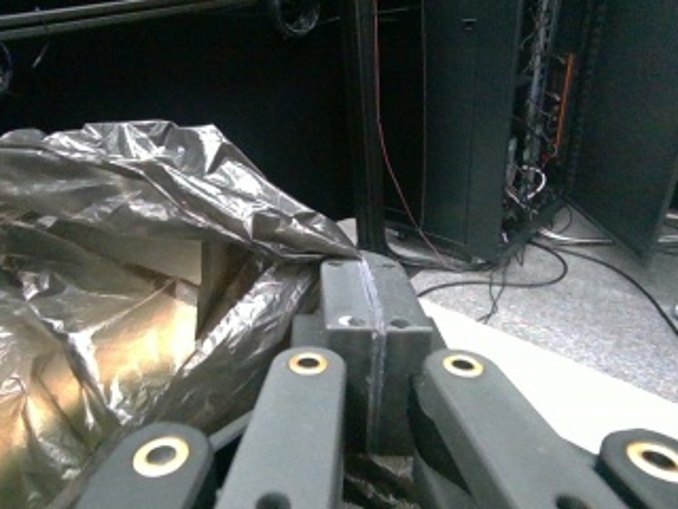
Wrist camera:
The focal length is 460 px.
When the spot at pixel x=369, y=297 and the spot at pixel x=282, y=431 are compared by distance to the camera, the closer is the spot at pixel x=282, y=431.
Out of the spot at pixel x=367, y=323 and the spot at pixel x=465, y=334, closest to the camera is the spot at pixel x=367, y=323.
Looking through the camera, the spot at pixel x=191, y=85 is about 1.17 metres away.
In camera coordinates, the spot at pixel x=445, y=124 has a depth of 1.54 metres.
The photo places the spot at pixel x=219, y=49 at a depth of 1.19 metres.
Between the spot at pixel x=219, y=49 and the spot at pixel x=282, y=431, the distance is 1.30 metres.
